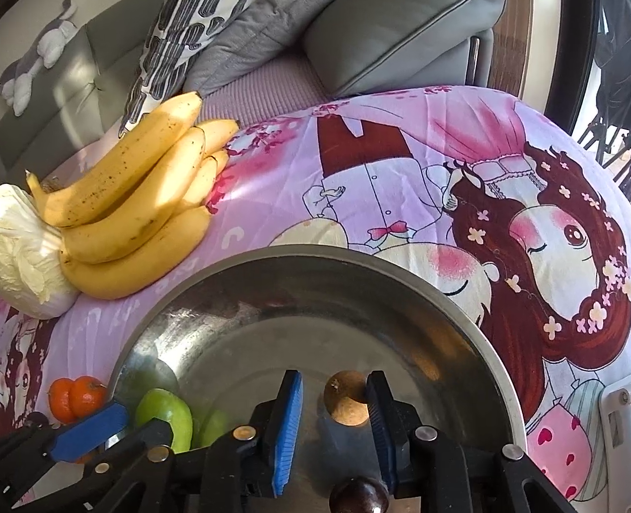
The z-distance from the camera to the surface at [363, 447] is 122 mm.
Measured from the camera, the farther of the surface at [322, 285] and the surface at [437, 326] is the surface at [322, 285].
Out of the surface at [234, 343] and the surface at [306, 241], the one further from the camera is the surface at [306, 241].
